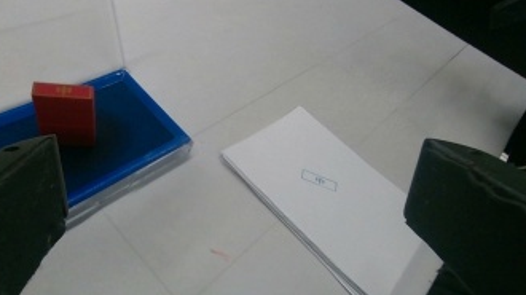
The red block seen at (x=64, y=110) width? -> I'd put it at 3.3 cm.
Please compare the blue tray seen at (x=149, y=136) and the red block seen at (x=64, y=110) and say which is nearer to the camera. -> The closer one is the red block.
